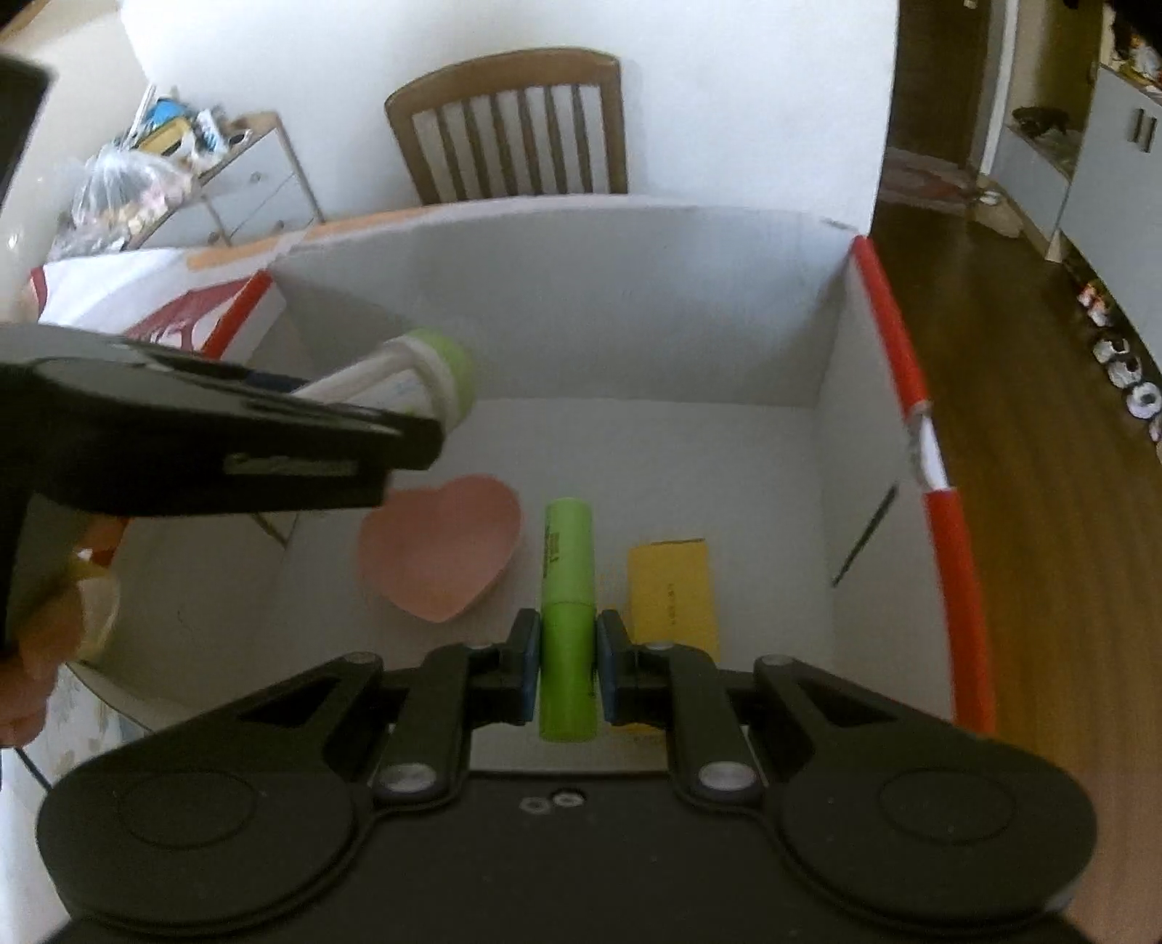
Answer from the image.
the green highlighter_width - 0.5 inches.
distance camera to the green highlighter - 5.2 inches.
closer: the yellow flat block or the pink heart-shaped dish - The yellow flat block.
